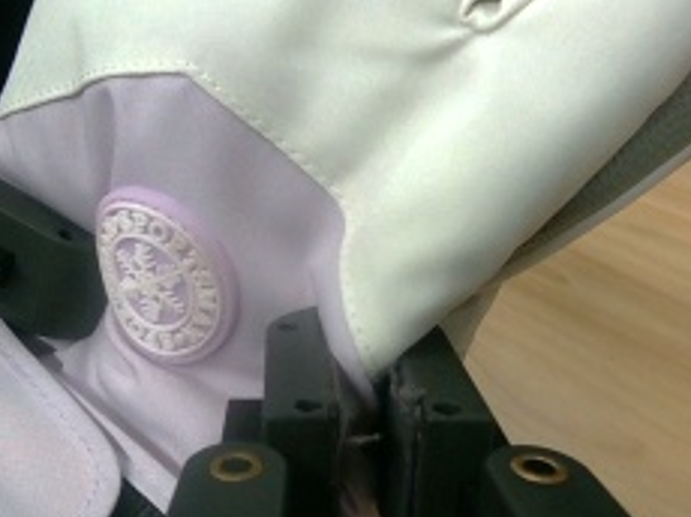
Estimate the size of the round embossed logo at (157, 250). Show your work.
Actual size ≈ 3.0 cm
Edges: (141, 191), (187, 359)
Apparent size = √((187 - 141)² + (359 - 191)²) = 174 px
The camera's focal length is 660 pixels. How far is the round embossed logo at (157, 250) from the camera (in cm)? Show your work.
Depth = focal length · actual size / apparent size = 660 · 3.0 / 174 = 11.4 cm
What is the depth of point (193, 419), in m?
0.120
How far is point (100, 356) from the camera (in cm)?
13.2
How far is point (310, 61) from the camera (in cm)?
8.7
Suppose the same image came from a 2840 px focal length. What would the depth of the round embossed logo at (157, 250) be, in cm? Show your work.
Depth = focal length · actual size / apparent size = 2840 · 3.0 / 174 = 49.0 cm
